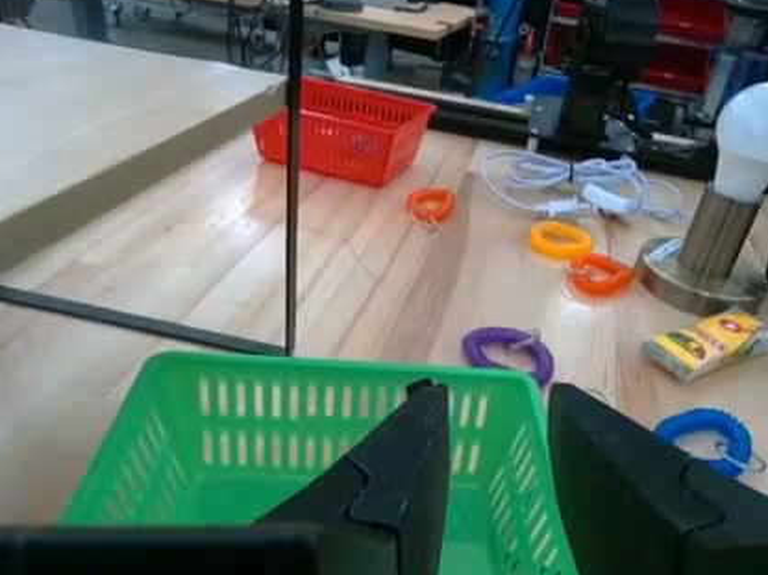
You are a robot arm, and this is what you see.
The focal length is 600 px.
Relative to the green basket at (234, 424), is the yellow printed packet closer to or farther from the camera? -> Farther
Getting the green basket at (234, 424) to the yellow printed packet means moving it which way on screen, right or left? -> Right
